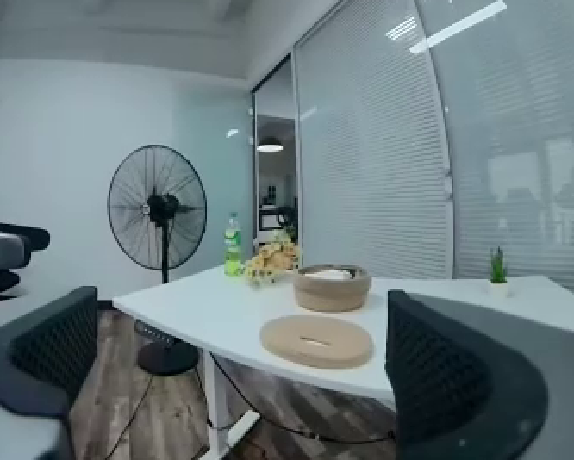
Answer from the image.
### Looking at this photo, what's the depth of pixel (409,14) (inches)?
38.8

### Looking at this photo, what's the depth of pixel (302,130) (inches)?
74.4

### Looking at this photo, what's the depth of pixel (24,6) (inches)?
48.4

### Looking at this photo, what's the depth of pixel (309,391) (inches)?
58.6

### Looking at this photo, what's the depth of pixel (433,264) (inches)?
44.7

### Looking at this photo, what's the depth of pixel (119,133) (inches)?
79.2

